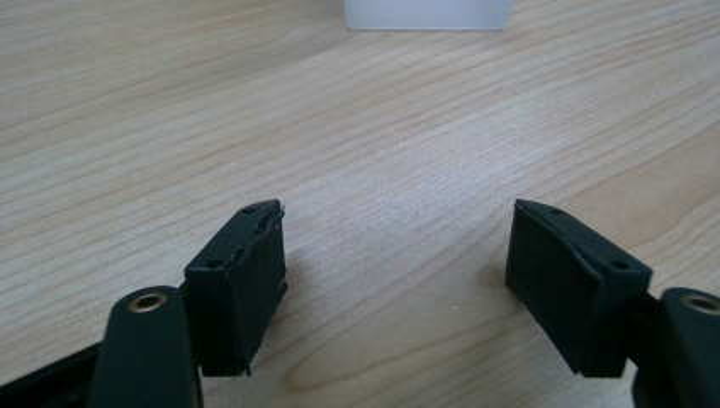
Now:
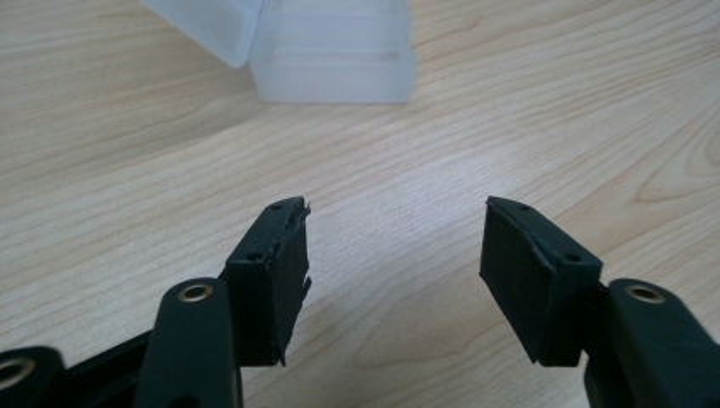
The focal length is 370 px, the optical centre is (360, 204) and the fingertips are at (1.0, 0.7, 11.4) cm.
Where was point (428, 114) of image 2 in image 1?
[526, 41]
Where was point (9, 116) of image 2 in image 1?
[95, 44]
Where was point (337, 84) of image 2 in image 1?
[429, 9]
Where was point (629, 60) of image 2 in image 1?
out of view
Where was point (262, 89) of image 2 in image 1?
[349, 17]
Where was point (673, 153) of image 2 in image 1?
out of view
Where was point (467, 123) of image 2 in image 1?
[570, 50]
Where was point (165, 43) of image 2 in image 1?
out of view
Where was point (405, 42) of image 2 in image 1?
out of view
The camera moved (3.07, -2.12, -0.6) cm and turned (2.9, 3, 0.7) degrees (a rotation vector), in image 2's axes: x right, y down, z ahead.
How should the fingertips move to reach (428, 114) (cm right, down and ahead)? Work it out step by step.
Same point in image 1: (526, 41)
Lens distortion: small
Without the rotation = (526, 41) rotated by (-2.9, -3, -0.7) degrees = (498, 64)
Disparity in x = 498 - 428 = 70 px
Pixels from centre = 498 - 360 = 138 px
Depth = (focal length * move right - pixels from centre * move ahead) / disparity = (370 * 3.07 - 138 * (-0.6)) / 70 = (1135.9 - (-82.8)) / 70 = 1218.7 / 70 = 17.4 cm
Right of the camera = (x - centre x) * depth / focal length = (428 - 360) * 17.4 / 370 = 3.2 cm
Down from the camera = (y - centre y) * depth / focal length = (114 - 204) * 17.4 / 370 = -4.2 cm
Offset = (right, down, depth) - fingertips = (3.2, -4.2, 17.4) - (1.0, 0.7, 11.4) = (2.2, -4.9, 6.0) cm
Between the fingers? no
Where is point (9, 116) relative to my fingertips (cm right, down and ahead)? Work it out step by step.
Same point in image 1: (95, 44)
Lens distortion: small
Without the rotation = (95, 44) rotated by (-2.9, -3, -0.7) degrees = (69, 63)
Disparity in x = 69 - 9 = 60 px
Pixels from centre = 69 - 360 = -291 px
Depth = (focal length * move right - pixels from centre * move ahead) / disparity = (370 * 3.07 - (-291) * (-0.6)) / 60 = (1135.9 - 174.6) / 60 = 961.3 / 60 = 16.0 cm
Right of the camera = (x - centre x) * depth / focal length = (9 - 360) * 16.0 / 370 = -15.2 cm
Down from the camera = (y - centre y) * depth / focal length = (116 - 204) * 16.0 / 370 = -3.8 cm
Offset = (right, down, depth) - fingertips = (-15.2, -3.8, 16.0) - (1.0, 0.7, 11.4) = (-16.2, -4.5, 4.6) cm
Between the fingers? no
